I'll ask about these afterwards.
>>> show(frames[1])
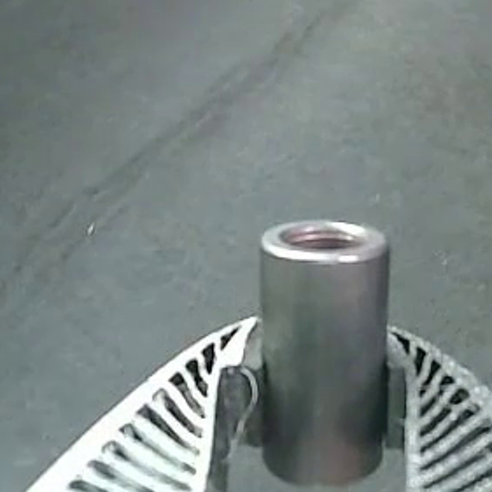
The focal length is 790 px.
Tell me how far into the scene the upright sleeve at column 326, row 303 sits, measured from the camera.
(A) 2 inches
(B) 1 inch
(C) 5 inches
(C)
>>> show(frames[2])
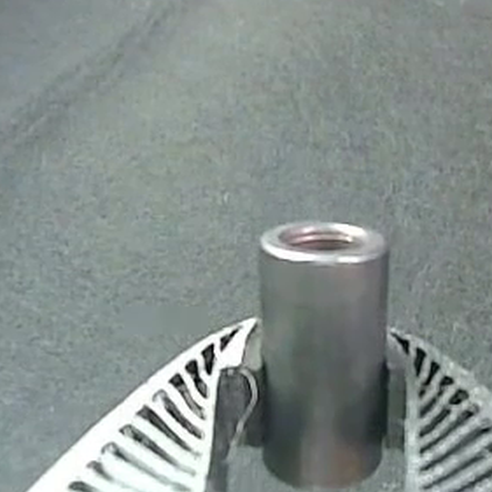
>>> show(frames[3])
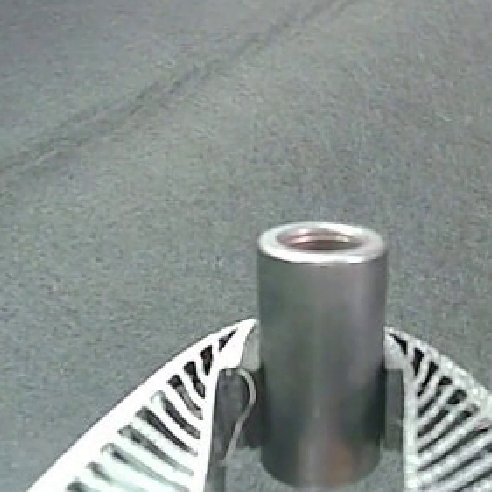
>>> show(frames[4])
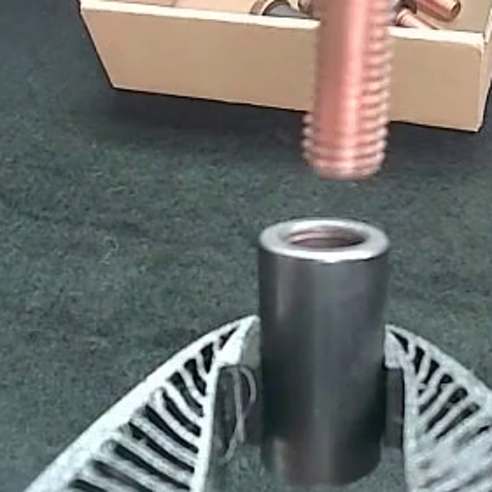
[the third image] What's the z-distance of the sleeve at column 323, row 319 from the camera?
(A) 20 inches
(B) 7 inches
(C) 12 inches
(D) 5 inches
(D)
